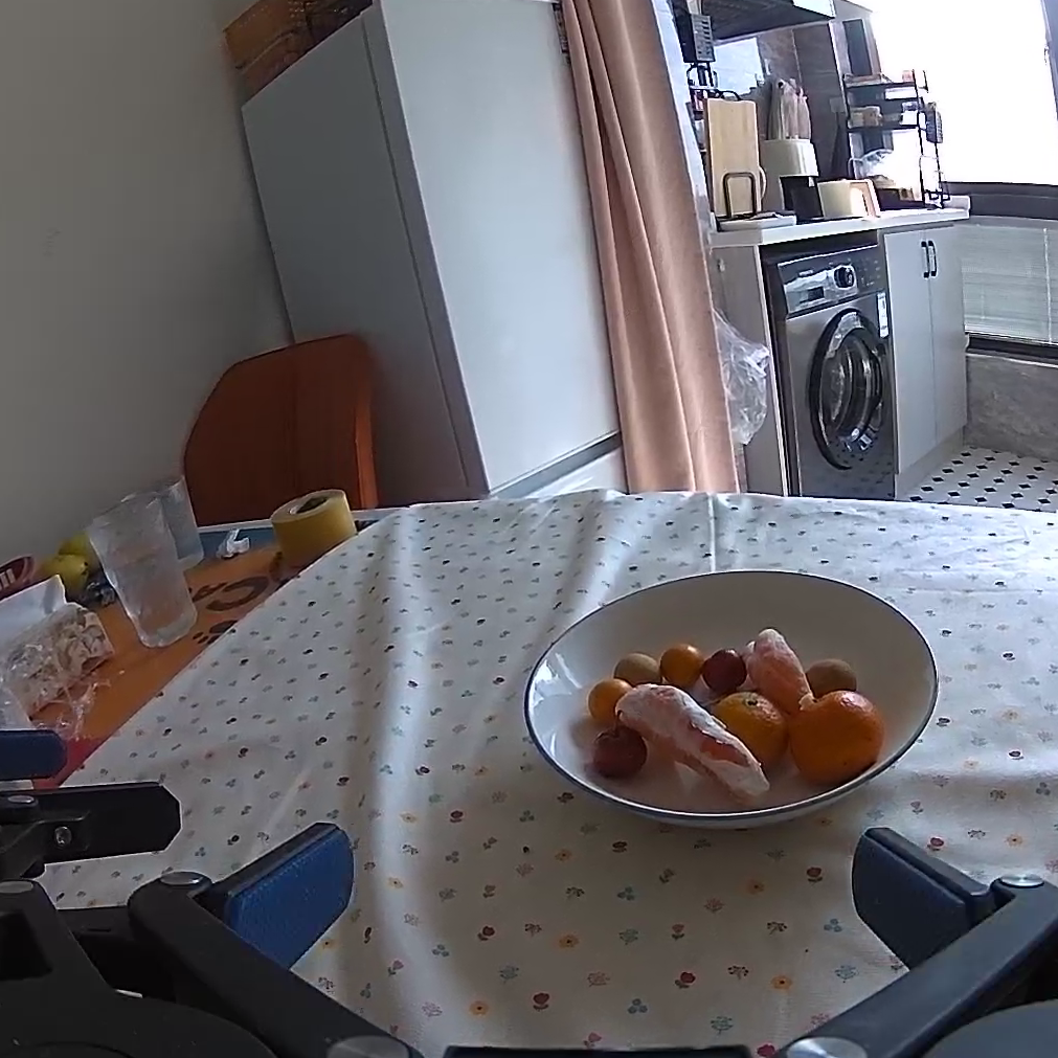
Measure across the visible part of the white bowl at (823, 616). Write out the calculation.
True size ≈ 20.4 cm
Edges: (529, 733), (935, 666)
Size in the image = √((935 - 529)² + (733 - 666)²) = 411 px
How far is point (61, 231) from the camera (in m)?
1.031
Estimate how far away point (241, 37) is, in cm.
105.9
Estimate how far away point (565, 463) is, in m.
1.372
